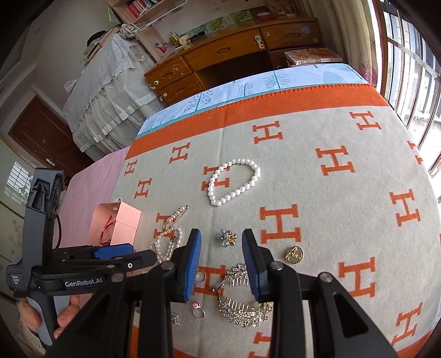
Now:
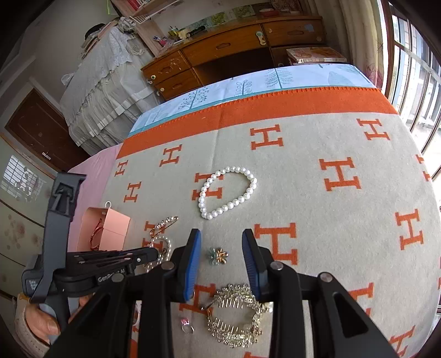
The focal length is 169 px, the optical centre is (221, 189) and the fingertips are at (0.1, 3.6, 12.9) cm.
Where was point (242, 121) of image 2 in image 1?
[244, 119]
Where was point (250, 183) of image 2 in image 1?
[254, 171]
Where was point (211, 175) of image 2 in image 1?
[218, 167]
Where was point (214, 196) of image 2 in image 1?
[222, 185]
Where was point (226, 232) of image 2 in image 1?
[234, 216]
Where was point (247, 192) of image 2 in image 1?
[252, 180]
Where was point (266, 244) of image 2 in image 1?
[271, 224]
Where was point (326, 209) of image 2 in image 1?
[324, 191]
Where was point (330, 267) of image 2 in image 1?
[332, 242]
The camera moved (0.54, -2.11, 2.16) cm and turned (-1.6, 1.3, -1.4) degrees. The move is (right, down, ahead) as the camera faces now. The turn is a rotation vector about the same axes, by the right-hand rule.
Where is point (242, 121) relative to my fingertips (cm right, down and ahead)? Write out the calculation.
In image 1: (244, 119)
Lens distortion: small
With the camera's turn undone = (244, 119) rotated by (1.6, -1.3, 1.4) degrees = (242, 114)
Parallax in y = 114 - 121 = -7 px, too small to triangulate
Depth ~ 26.5 cm
Right of the camera ~ 3.5 cm
Down from the camera ~ -11.5 cm
Offset = (right, down, depth) - fingertips = (3.5, -11.5, 26.5) - (0.1, 3.6, 12.9) = (3.4, -15.1, 13.6) cm
Between the fingers? no
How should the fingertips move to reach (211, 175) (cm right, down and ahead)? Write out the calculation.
In image 1: (218, 167)
Lens distortion: small
With the camera's turn undone = (218, 167) rotated by (1.6, -1.3, 1.4) degrees = (215, 162)
Parallax in y = 162 - 175 = -13 px
Pixels from centre = 162 - 189 = -27 px
Depth = (focal length * move down - pixels from centre * move ahead) / parallax = (169 * (-2.11) - (-27) * 2.16) / (-13) = (-356.59 - (-58.32)) / (-13) = -298.27 / (-13) = 22.9 cm
Right of the camera = (x - centre x) * depth / focal length = (211 - 221) * 22.9 / 169 = -1.4 cm
Down from the camera = (y - centre y) * depth / focal length = (175 - 189) * 22.9 / 169 = -1.9 cm
Offset = (right, down, depth) - fingertips = (-1.4, -1.9, 22.9) - (0.1, 3.6, 12.9) = (-1.5, -5.5, 10.0) cm
Between the fingers? no
